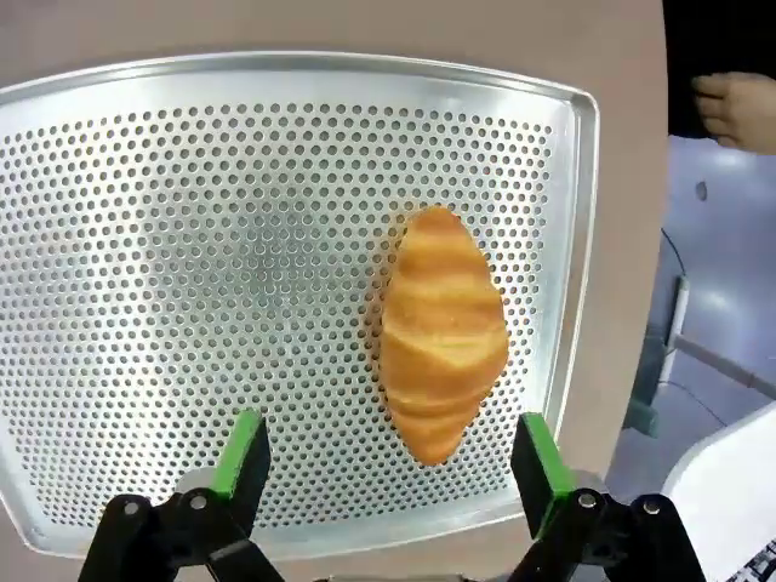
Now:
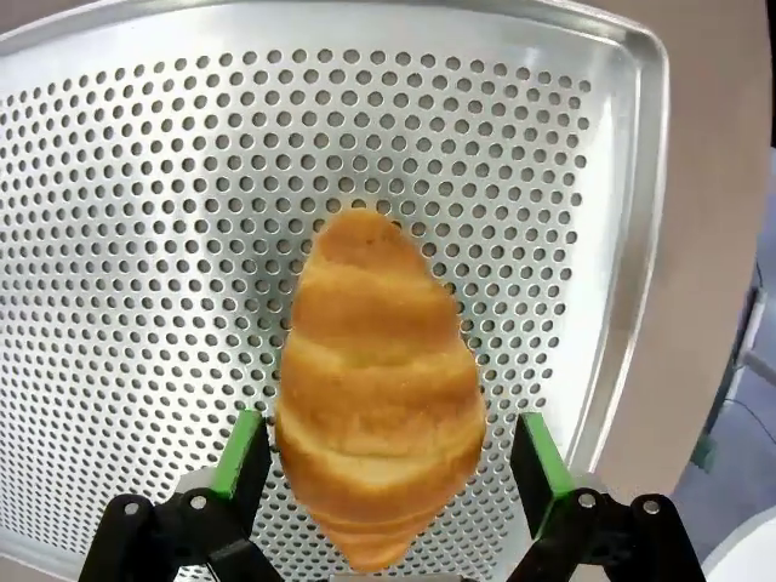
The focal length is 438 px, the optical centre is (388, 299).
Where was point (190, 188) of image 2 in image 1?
[314, 193]
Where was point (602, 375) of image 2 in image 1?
[567, 310]
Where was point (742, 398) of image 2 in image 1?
[676, 380]
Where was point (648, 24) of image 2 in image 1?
[587, 90]
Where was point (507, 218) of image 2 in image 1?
[506, 212]
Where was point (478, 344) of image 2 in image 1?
hidden
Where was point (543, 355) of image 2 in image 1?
[530, 299]
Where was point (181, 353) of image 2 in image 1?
[296, 312]
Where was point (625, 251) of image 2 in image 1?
[575, 229]
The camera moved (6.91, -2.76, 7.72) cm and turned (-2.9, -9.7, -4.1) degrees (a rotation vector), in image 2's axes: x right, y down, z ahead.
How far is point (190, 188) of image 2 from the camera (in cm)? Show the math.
Same point in image 1: (314, 193)
Lens distortion: too large to triangulate
Estimated depth ≈ 13.3 cm
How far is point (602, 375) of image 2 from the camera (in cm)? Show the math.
Same point in image 1: (567, 310)
Lens distortion: too large to triangulate
Estimated depth ≈ 16.6 cm
